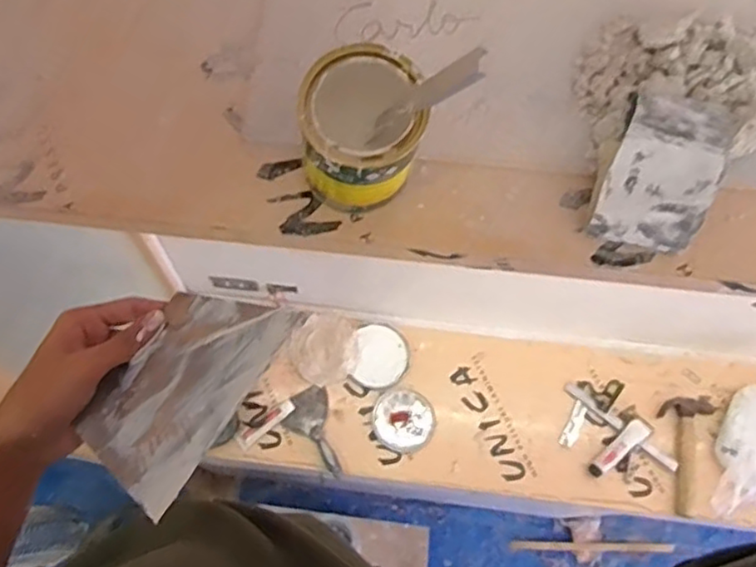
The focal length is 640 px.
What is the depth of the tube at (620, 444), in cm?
155.6
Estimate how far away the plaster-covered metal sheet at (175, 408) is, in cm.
39.8
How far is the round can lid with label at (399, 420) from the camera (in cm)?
161.7
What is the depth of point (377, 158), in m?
0.52
